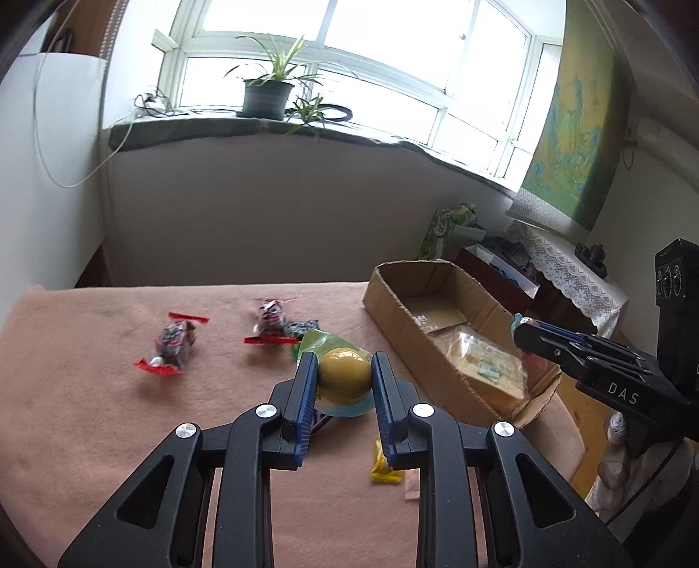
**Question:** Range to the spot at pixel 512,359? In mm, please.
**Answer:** about 289 millimeters

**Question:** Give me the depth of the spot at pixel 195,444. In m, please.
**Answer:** about 0.060 meters

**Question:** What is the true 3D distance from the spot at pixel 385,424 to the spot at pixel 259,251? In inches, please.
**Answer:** about 30.7 inches

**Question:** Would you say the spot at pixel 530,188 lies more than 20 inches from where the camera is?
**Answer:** yes

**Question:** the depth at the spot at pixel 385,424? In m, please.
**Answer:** about 0.079 meters

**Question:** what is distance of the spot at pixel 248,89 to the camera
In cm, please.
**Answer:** about 54.4 centimeters

